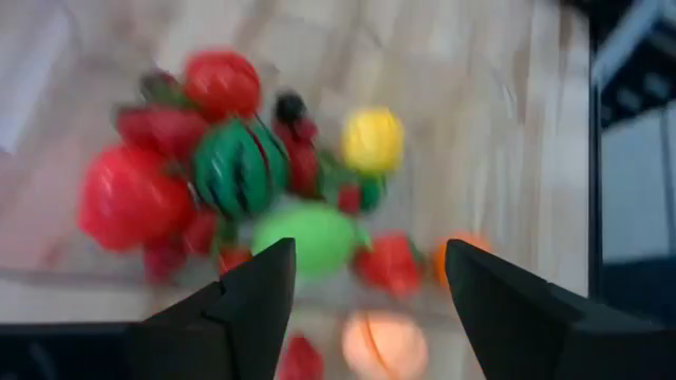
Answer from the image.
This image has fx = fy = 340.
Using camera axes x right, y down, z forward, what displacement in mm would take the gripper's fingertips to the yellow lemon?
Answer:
15, -65, 146
